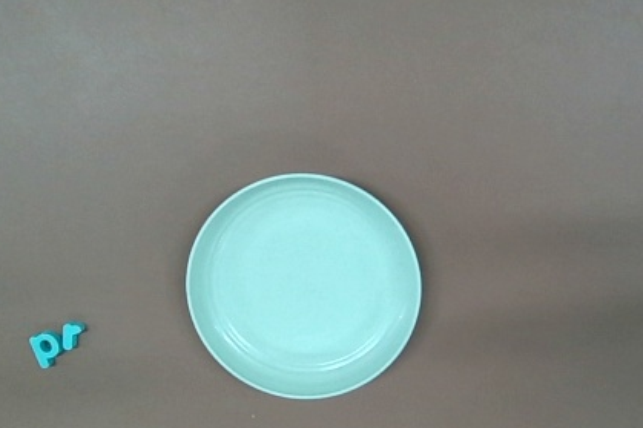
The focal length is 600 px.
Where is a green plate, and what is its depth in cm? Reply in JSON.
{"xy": [303, 286], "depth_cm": 52.2}
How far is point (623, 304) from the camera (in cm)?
53.1
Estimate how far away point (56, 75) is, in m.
0.483
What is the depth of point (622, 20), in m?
0.473
